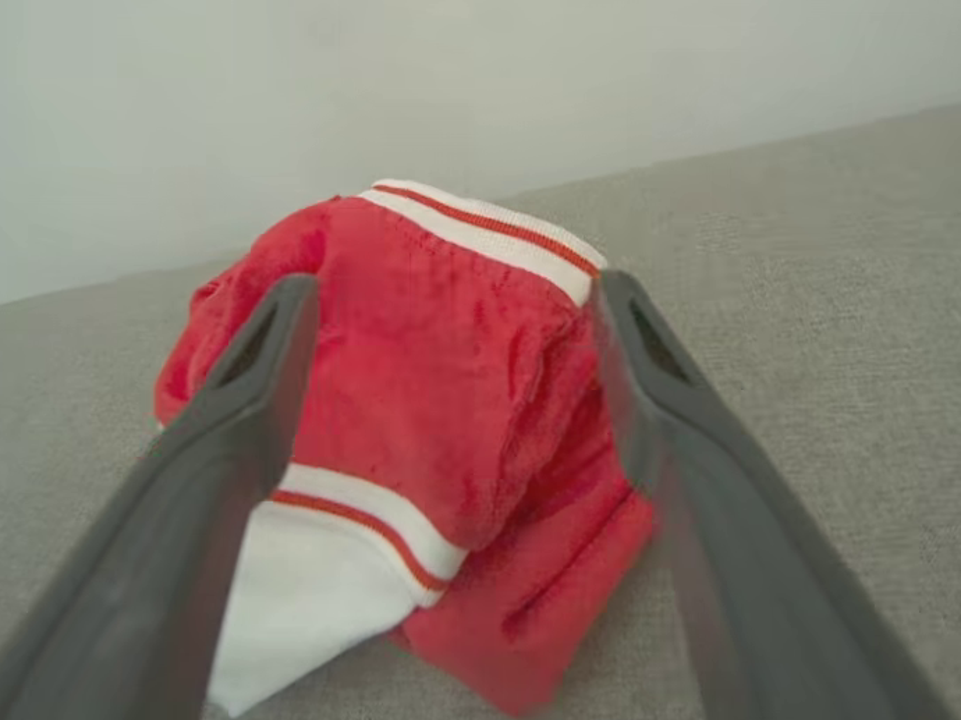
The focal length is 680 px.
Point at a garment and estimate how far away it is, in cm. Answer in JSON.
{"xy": [451, 527], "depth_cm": 15.3}
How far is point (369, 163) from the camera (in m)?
0.623
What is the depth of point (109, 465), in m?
0.308
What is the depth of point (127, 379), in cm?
36.7
